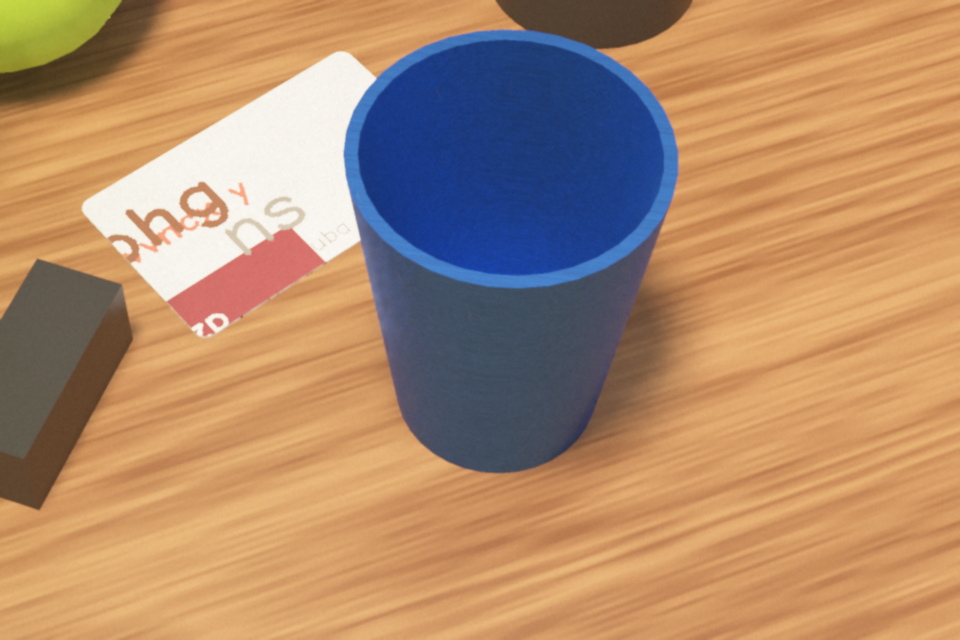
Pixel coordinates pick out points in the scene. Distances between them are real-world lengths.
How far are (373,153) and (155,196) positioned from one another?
0.348ft

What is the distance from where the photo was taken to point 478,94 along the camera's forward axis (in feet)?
1.435

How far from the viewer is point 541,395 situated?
17.06 inches

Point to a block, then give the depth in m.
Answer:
(54, 372), 0.452 m

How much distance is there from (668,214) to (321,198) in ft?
0.292

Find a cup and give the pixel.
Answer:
[506,200]

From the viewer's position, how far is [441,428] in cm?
45.3

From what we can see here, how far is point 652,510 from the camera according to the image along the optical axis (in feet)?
1.516

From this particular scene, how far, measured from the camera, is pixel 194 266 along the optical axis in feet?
1.633

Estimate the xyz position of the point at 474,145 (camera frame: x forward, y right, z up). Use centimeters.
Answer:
(44.8, -0.1, 3.9)

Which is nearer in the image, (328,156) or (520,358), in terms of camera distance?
(520,358)

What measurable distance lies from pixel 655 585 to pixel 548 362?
0.065 meters

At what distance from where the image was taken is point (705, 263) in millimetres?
504

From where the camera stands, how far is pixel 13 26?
49.4 cm

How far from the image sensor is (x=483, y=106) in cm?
44.0

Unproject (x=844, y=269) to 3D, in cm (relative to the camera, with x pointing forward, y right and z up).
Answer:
(50.4, 9.2, 1.3)

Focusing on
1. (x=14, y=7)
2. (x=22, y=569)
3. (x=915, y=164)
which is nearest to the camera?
(x=22, y=569)

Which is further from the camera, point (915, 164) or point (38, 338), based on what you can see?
point (915, 164)

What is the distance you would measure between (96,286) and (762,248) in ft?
0.546
